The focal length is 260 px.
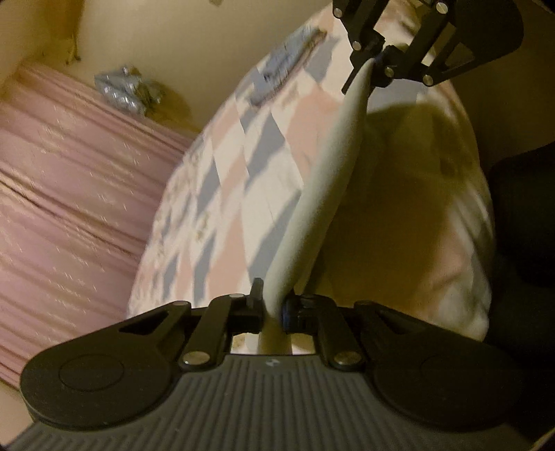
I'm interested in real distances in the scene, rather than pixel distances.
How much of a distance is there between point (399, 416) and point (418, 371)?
0.052ft

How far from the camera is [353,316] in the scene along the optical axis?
90 millimetres

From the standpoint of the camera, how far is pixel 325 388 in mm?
52

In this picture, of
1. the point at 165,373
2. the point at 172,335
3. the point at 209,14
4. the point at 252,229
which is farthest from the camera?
the point at 209,14

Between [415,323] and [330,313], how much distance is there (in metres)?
0.03

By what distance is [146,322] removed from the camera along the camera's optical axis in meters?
0.08

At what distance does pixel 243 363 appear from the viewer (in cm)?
6.2

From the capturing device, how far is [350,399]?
0.05 meters

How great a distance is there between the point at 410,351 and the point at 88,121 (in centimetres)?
193.2

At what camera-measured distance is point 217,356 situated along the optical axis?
64 mm

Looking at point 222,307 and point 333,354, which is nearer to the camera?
point 333,354

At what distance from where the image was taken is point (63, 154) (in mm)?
1177

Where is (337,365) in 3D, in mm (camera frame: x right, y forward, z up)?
(16, 60, -35)

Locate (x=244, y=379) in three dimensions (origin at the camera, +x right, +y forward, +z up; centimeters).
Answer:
(-0.8, 5.6, -3.6)

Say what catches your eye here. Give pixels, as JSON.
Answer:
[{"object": "bed", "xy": [222, 194]}, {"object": "pale green garment", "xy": [332, 194]}]

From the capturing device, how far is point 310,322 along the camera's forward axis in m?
0.10

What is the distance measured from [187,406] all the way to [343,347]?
4.5 cm

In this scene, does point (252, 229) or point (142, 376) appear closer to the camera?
point (142, 376)
